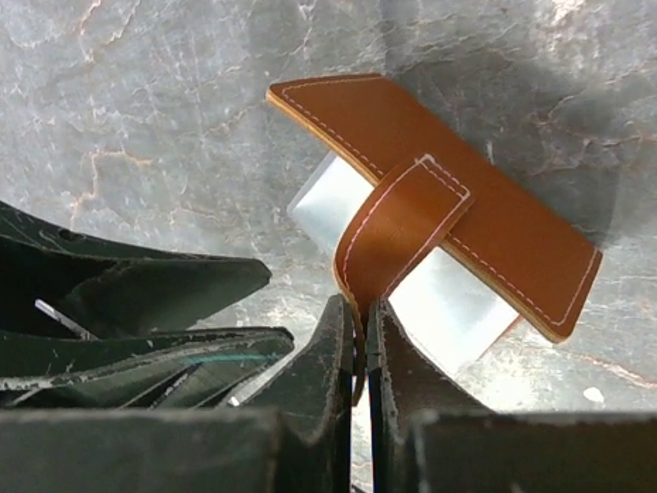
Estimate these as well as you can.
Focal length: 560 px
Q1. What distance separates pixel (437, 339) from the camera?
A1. Estimated at 0.209 metres.

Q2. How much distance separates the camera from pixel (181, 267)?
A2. It's roughly 0.233 metres from the lens.

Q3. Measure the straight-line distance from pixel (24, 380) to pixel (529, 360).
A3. Roughly 0.182 metres in a straight line.

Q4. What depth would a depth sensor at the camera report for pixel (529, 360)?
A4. Depth: 0.226 metres.

